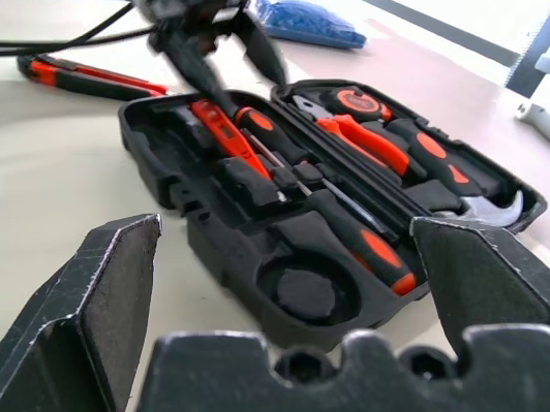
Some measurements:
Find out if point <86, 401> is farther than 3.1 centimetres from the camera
Yep
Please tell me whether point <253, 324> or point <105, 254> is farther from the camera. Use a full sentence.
From the camera's viewpoint, the farther of point <253, 324> and point <105, 254> is point <253, 324>.
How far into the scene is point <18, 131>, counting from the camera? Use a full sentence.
From the viewpoint of this photo, point <18, 131> is 30.6 centimetres away.
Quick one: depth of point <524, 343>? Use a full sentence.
Point <524, 343> sits 5.1 centimetres from the camera.
